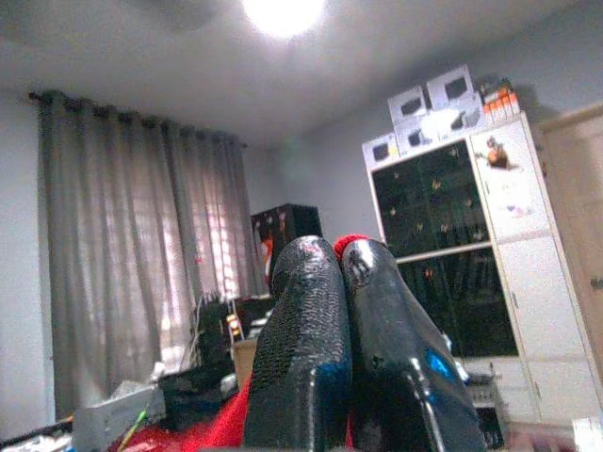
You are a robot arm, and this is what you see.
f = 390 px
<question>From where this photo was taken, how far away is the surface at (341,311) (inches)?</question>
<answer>The depth is 3 inches.</answer>
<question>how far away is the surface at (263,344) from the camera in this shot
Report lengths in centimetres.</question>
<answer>It's about 7 centimetres away.</answer>
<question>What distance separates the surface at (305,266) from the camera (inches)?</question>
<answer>3 inches or so.</answer>
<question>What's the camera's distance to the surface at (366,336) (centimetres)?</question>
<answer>About 6 centimetres.</answer>
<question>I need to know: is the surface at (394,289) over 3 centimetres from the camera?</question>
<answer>Yes</answer>
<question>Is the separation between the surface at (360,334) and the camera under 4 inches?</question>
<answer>Yes</answer>
